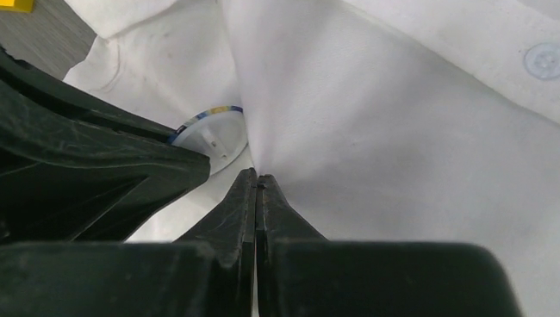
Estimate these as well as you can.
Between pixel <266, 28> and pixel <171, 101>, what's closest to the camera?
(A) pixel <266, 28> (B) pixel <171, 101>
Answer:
(A) pixel <266, 28>
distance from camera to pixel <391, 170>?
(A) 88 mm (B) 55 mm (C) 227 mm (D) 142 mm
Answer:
(D) 142 mm
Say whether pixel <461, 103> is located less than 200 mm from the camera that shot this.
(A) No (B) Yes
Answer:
(B) Yes
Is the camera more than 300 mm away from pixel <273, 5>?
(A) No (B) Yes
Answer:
(A) No
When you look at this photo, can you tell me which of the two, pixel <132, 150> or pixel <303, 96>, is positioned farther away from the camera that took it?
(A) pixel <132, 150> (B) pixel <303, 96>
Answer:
(B) pixel <303, 96>
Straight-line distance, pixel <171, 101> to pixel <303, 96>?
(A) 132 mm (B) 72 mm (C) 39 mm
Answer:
(B) 72 mm
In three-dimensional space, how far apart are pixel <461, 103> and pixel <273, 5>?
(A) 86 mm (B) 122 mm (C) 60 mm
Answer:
(A) 86 mm
